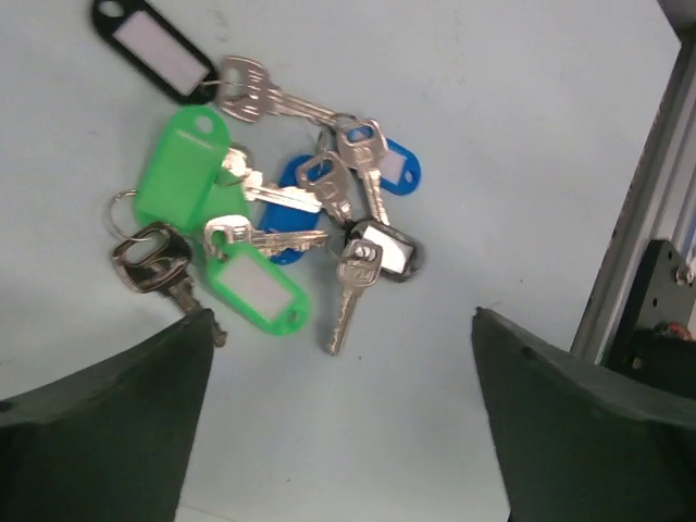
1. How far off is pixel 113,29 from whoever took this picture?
approx. 0.155 meters
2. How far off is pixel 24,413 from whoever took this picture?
approx. 0.068 meters
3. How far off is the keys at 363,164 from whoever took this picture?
approx. 0.205 meters
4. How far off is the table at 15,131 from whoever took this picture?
approx. 0.143 meters
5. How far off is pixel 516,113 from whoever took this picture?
approx. 0.265 meters
